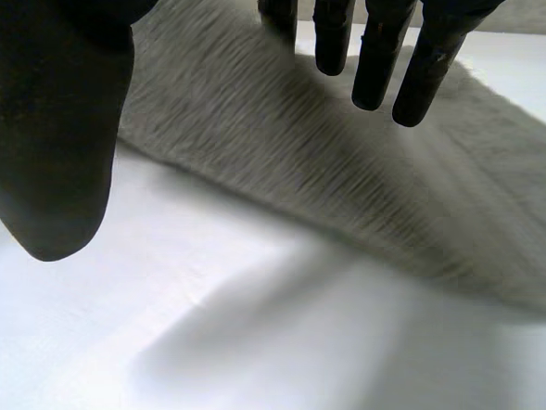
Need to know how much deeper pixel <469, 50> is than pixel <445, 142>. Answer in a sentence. The difference in camera distance, pixel <469, 50> minus pixel <445, 142>, is 9.1 in.
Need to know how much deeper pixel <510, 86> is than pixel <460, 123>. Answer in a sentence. The difference in camera distance, pixel <510, 86> minus pixel <460, 123>, is 4.6 in.
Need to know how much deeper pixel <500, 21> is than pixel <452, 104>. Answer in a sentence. The difference in camera distance, pixel <500, 21> minus pixel <452, 104>, is 10.0 in.
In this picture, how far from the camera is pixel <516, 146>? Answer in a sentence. The distance from the camera to pixel <516, 146> is 9.4 in.
